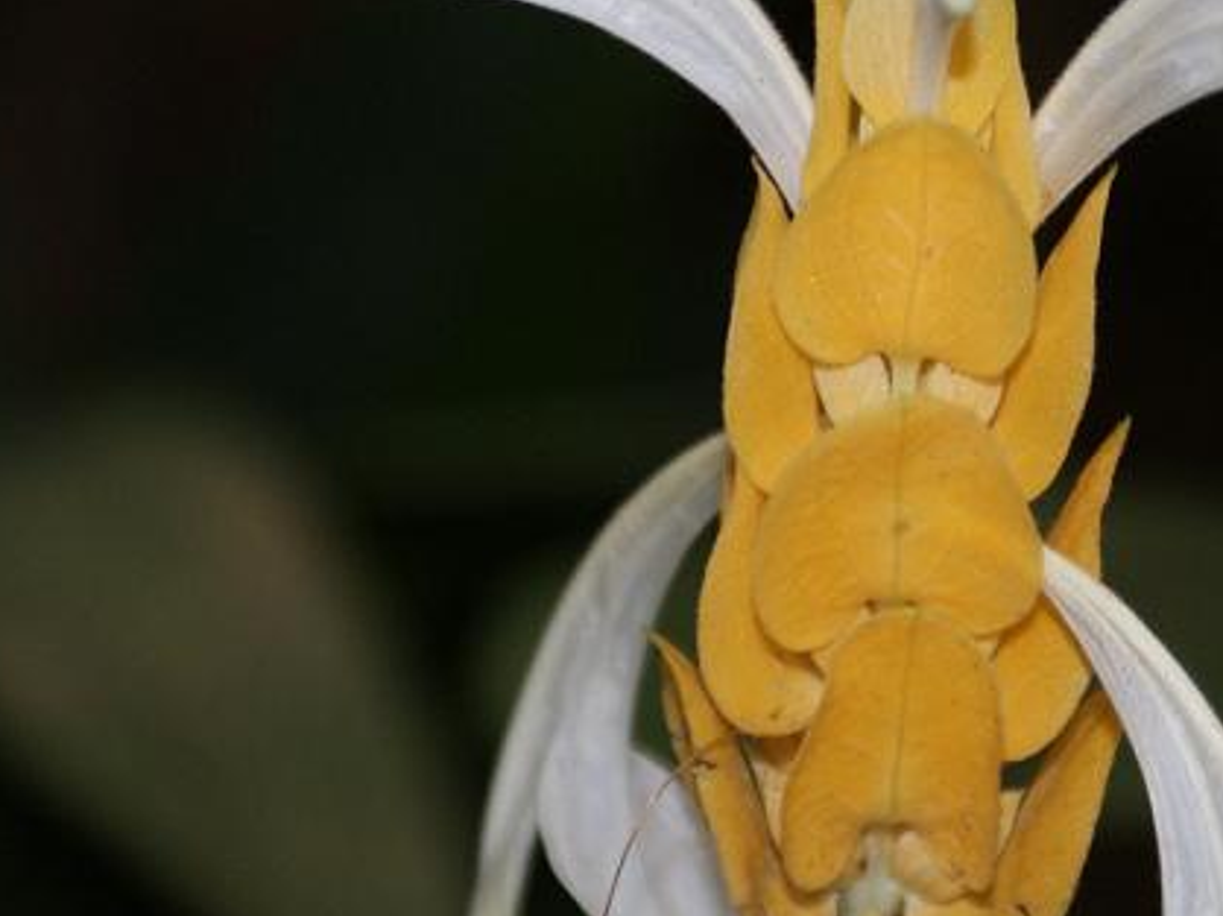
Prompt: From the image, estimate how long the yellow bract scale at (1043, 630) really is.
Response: 2.1 cm.

